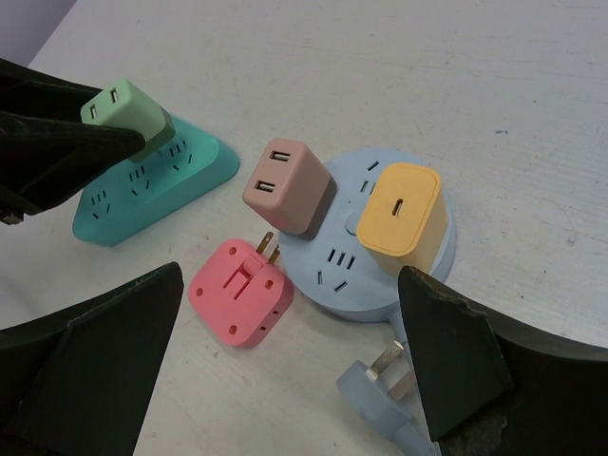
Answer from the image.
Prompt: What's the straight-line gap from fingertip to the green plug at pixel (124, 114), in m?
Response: 0.163 meters.

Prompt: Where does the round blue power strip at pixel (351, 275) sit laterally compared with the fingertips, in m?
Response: Right 0.032 meters.

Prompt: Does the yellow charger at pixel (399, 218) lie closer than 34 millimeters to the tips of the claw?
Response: No.

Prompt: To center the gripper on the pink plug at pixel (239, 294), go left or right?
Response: Left.

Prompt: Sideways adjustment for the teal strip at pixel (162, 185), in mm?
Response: Left 105 millimeters.

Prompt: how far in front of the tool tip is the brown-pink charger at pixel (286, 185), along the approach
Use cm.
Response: 5.2 centimeters.

